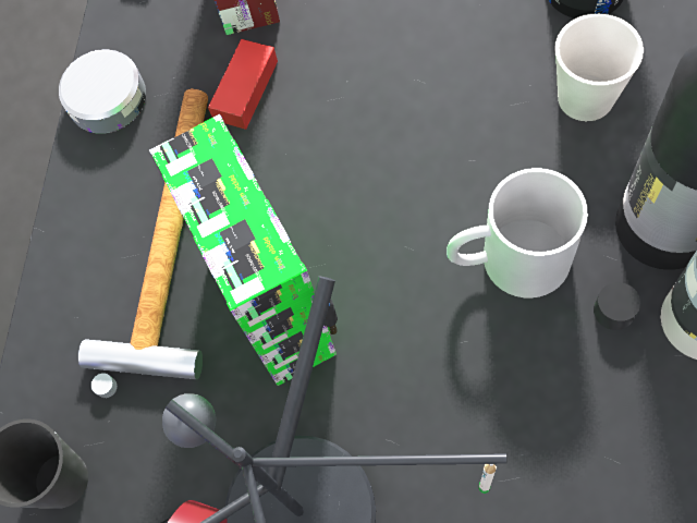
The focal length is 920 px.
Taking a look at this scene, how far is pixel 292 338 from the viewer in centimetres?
74.8

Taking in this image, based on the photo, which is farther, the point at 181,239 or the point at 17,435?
the point at 181,239

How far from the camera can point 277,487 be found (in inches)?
25.50

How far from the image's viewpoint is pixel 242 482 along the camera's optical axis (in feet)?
2.59

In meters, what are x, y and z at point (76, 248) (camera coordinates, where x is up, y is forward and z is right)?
(0.012, 0.905, -0.269)

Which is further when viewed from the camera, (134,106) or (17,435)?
(134,106)

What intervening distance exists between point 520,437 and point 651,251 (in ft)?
0.66

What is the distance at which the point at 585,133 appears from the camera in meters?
0.90

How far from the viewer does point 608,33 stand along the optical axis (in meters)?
0.87

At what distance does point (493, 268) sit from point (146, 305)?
12.56 inches

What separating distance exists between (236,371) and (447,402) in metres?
0.19

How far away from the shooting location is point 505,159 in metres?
0.90

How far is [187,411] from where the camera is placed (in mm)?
664

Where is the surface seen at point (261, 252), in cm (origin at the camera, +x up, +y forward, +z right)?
(0.7, 65.7, -6.2)

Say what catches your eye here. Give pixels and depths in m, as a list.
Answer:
- ball (182, 429): 0.661 m
- cup (595, 60): 0.903 m
- box (242, 243): 0.661 m

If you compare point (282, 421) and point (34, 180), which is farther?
point (34, 180)

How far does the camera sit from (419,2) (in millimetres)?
979

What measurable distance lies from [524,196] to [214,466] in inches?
14.34
